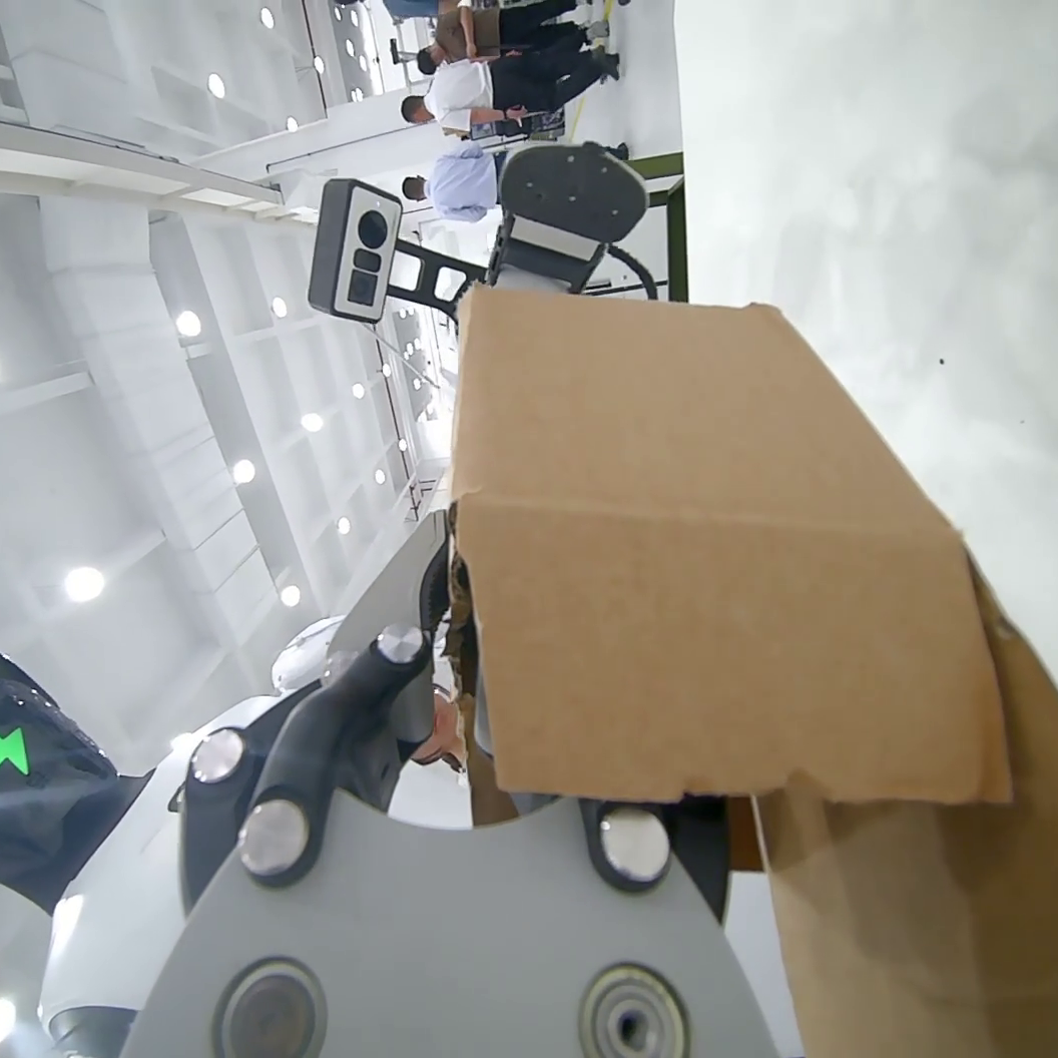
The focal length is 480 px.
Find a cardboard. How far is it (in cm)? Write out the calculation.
Position in the image: (705, 563)
Endpoints: (456, 544), (962, 547)
Size in the image = √((962 − 456)² + (547 − 544)²) = 506 px
True size ≈ 6.9 cm
Depth = focal length × true size ÷ size in the image = 480 × 6.9 ÷ 506 = 6.5 cm
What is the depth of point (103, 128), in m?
3.406
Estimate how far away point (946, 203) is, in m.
0.210
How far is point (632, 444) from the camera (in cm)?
7.7
